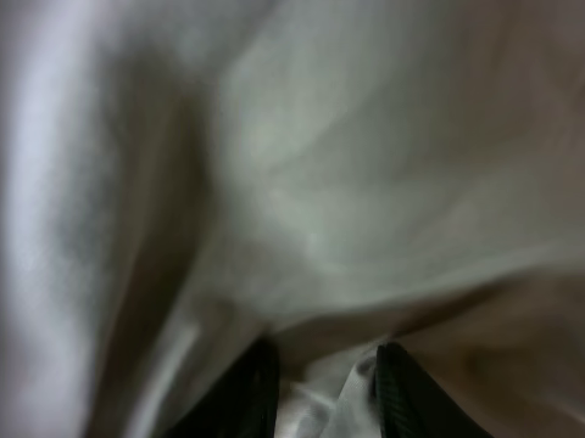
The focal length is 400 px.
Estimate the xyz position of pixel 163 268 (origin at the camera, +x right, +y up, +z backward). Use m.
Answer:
(-0.036, -0.014, -0.115)

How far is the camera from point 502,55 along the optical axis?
0.281 feet

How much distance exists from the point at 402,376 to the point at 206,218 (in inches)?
2.55

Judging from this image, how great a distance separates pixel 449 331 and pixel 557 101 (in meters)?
0.061

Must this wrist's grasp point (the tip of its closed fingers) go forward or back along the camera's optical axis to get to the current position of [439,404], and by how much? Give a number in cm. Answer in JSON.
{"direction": "back", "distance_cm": 3.4}

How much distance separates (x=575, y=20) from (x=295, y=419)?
0.390ft

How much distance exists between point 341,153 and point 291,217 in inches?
0.83

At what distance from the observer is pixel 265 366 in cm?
8.4

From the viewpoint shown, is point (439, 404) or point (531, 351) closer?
point (439, 404)

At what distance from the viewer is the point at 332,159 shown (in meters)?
0.096

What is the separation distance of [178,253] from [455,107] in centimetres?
8.2

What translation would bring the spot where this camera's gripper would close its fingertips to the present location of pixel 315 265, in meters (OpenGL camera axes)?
(-0.002, 0.022, -0.011)

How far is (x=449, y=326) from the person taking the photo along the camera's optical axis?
0.325 ft

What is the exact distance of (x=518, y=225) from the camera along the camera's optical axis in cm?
9.2

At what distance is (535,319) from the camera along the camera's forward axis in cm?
9.4

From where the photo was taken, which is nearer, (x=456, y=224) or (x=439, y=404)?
(x=439, y=404)

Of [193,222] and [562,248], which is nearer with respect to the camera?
[562,248]

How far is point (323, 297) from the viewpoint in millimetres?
104

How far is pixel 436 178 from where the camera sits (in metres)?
0.095

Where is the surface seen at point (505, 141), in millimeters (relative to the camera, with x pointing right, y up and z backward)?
(51, 19, -91)

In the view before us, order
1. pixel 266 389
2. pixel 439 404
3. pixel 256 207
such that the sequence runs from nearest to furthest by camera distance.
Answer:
pixel 439 404, pixel 266 389, pixel 256 207

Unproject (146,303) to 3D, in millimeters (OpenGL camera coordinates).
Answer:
(-42, -24, -117)

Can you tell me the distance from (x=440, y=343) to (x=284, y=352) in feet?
0.136

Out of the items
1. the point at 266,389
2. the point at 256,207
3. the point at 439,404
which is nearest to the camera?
the point at 439,404

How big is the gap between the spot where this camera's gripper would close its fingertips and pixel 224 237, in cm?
4.2

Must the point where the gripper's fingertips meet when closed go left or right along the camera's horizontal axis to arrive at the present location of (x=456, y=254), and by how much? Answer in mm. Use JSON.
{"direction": "right", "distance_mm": 33}

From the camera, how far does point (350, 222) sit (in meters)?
0.100
